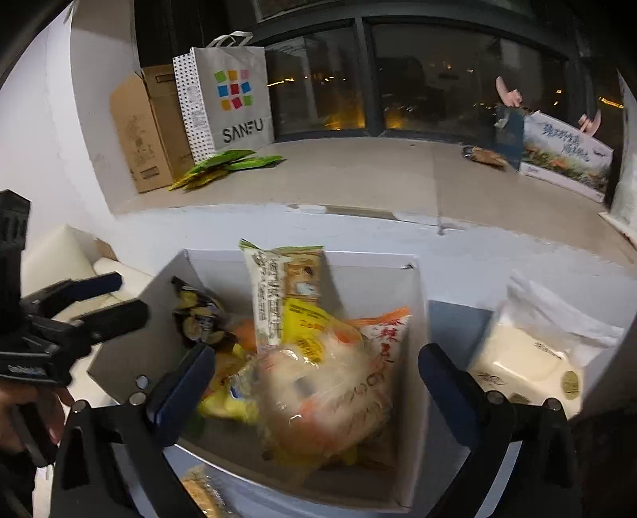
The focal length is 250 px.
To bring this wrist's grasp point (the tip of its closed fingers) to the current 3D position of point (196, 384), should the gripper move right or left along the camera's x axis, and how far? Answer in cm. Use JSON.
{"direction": "left", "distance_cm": 4.8}

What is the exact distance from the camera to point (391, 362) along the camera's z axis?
204mm

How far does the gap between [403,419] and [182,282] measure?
0.29m

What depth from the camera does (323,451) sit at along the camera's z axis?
0.12 metres

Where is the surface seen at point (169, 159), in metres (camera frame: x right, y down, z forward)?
(-0.415, -0.334, 0.557)

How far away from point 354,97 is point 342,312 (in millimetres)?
717

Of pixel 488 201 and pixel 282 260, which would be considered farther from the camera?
pixel 488 201

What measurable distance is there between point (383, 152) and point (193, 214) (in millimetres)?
433

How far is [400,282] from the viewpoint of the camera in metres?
0.23

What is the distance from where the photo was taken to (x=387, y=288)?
24.1 cm

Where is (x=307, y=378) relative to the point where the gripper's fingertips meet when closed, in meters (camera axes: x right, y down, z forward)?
(-0.005, 0.029, 0.017)

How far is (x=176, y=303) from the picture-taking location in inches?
11.10

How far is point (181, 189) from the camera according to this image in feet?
1.75

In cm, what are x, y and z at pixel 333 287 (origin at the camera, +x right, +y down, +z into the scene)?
(2.0, 1.2, 25.6)

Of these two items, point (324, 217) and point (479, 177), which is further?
point (479, 177)

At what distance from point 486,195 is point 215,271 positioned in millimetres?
404

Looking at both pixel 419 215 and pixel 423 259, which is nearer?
pixel 419 215

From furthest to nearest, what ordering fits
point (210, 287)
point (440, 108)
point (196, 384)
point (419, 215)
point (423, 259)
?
point (440, 108) → point (210, 287) → point (423, 259) → point (419, 215) → point (196, 384)

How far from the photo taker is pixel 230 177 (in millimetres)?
505

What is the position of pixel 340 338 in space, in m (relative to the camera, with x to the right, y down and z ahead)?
(0.020, 0.045, 0.173)

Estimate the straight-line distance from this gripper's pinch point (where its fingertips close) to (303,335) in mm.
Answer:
48

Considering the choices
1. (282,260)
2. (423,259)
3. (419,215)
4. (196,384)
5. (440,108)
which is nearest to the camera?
(196,384)

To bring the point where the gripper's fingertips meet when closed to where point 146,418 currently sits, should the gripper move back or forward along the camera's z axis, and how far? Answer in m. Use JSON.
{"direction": "back", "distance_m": 0.073}

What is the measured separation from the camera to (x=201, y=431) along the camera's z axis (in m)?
0.21

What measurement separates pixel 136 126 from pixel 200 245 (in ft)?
1.59

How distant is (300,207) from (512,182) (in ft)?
1.32

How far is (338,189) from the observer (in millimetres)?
342
